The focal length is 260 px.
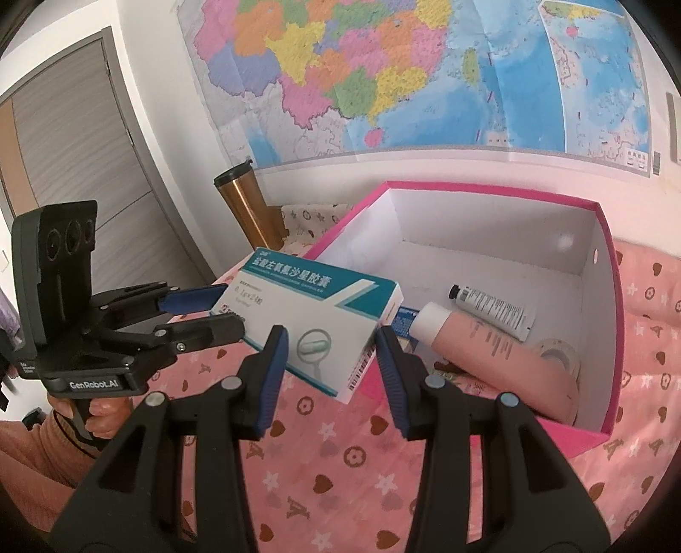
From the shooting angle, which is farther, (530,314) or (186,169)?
(186,169)

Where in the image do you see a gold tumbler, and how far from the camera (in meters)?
(251, 209), 0.488 meters

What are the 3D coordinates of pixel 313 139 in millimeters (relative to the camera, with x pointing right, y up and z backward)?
(-31, 231, -436)

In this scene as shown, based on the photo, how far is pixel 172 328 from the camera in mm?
121

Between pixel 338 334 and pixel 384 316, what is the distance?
0.02 meters

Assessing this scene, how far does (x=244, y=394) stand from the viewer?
0.237 feet

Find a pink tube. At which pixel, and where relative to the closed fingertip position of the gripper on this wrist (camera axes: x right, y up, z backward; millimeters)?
(490, 353), offset (118, -28, -32)

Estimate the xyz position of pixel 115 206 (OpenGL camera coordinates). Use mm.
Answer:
(-1084, 308, -967)

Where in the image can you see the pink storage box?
[613, 306]

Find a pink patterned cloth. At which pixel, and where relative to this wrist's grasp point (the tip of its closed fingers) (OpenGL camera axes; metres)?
(341, 468), offset (0.008, -0.140, -0.050)

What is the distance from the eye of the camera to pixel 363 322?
0.399 feet

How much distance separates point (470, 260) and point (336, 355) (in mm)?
280

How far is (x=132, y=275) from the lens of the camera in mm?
1091

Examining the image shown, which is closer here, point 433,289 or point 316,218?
point 433,289

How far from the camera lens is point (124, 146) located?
0.92 m

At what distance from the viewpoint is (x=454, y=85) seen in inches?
9.05

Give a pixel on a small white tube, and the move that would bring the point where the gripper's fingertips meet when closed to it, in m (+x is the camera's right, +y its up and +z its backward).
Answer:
(494, 311), offset (0.168, -0.009, -0.100)

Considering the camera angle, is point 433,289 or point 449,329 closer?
point 449,329

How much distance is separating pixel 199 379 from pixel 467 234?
16.46 inches

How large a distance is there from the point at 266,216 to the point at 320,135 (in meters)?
0.20

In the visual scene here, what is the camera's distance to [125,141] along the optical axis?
0.91 m

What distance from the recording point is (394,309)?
0.13 metres
